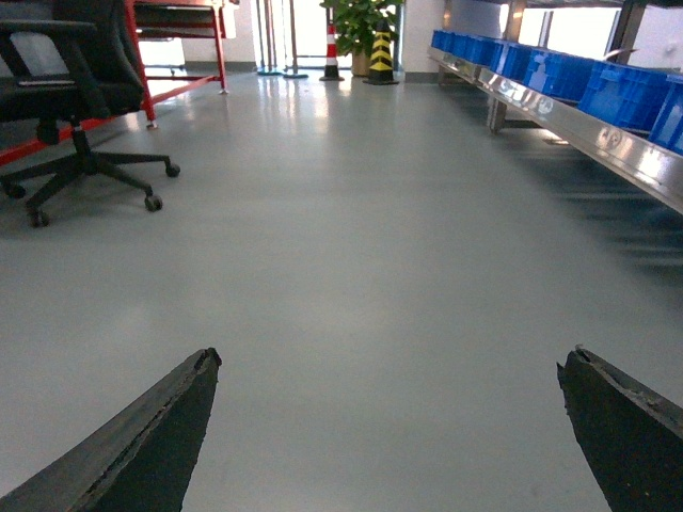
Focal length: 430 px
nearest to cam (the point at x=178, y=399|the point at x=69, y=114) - The point at x=178, y=399.
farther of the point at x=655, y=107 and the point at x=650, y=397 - The point at x=655, y=107.
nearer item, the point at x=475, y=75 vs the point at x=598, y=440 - The point at x=598, y=440.
